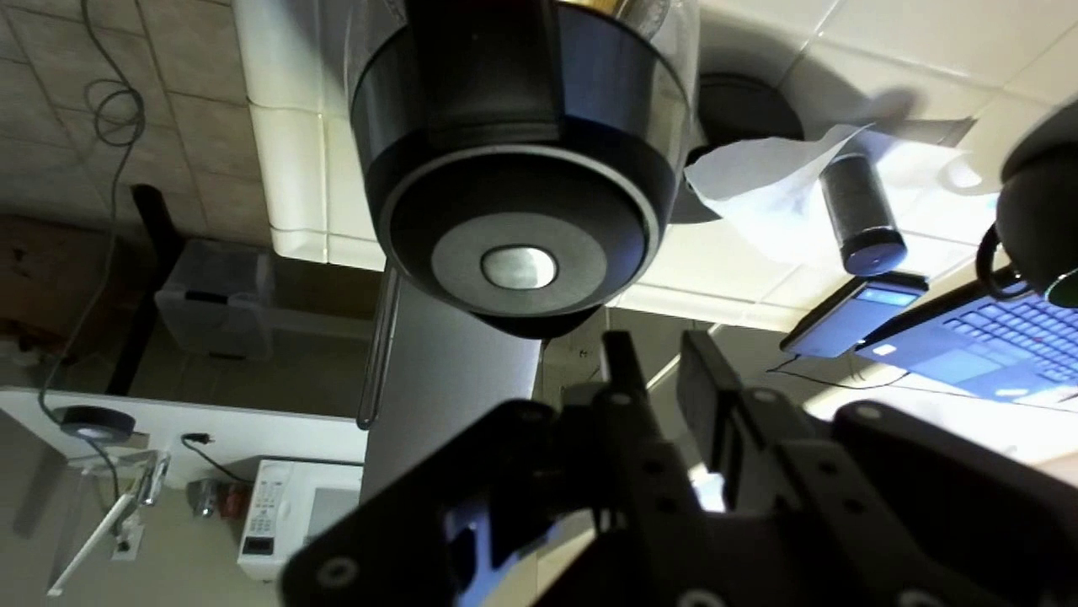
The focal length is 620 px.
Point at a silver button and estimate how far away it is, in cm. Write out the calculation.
Pixel: (520, 267)
Opposite edges: (482, 268), (555, 268)
Size in pixels = 555 - 482 = 73 px
Physical size ≈ 2.6 cm
Distance = focal length * physical size / size in pixels = 620 * 2.6 / 73 = 22.1 cm
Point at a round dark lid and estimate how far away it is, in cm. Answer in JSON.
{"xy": [522, 198], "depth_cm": 19.5}
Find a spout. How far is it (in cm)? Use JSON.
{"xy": [539, 326], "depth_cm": 27.2}
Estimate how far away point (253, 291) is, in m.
2.102
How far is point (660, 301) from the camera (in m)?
0.679
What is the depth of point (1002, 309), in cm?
66.5
